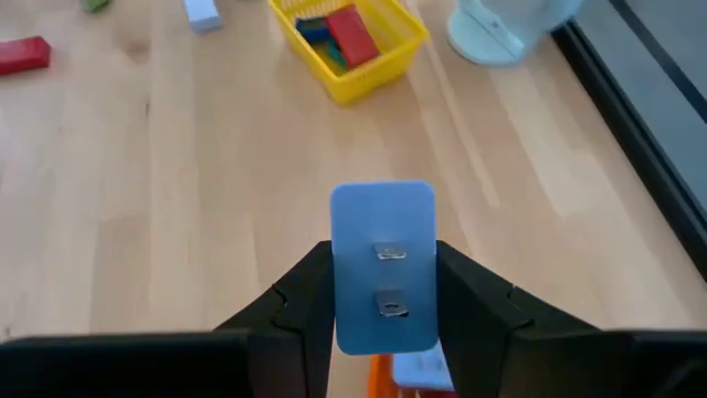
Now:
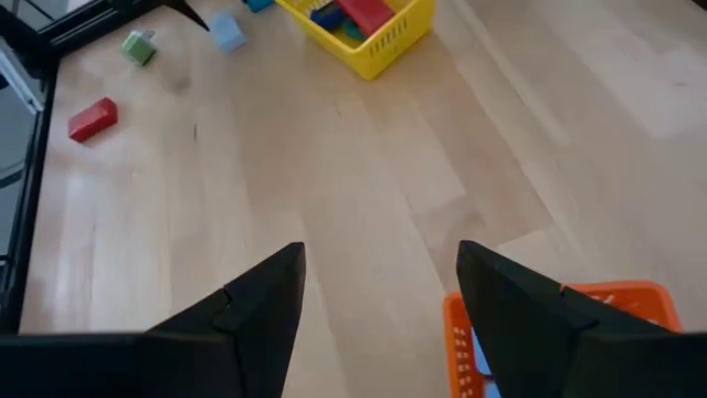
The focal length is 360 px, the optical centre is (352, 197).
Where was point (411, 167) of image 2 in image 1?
hidden
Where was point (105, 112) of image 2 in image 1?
[35, 53]
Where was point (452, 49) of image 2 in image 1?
[419, 96]
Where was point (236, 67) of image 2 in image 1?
[205, 49]
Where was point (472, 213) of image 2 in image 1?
hidden
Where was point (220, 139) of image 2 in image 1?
[175, 121]
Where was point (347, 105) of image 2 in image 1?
[315, 122]
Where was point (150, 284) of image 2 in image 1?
[67, 262]
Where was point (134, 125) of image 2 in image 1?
[68, 76]
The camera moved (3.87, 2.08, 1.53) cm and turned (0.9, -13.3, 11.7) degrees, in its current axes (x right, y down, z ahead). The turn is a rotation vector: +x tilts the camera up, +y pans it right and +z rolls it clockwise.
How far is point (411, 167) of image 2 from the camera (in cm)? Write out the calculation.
In image 1: hidden, so can't triangulate
Depth ≈ 31.4 cm
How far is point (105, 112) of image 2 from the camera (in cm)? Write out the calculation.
In image 1: (35, 53)
Lens distortion: small
Corrected for the turn = (35, 53) rotated by (-0.9, 13.3, -11.7) degrees = (143, 130)
Shift in x = 143 - 105 = 38 px
Pixels from centre = 143 - 352 = -209 px
Depth = (focal length · move right - pixels from centre · move ahead) / shift = (360 · 3.87 - (-209) · 1.53) / 38 = (1393.2 - (-319.77)) / 38 = 1712.97 / 38 = 45.1 cm
